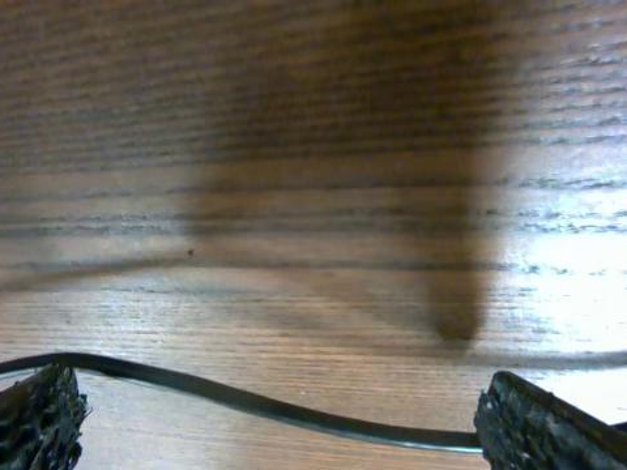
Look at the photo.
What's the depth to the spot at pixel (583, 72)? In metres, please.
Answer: 0.072
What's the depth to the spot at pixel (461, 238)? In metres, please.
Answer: 0.091
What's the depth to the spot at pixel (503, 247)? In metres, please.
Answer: 0.091
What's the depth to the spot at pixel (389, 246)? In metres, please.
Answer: 0.095
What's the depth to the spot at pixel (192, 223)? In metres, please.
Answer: 0.099
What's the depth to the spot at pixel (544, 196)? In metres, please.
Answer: 0.084
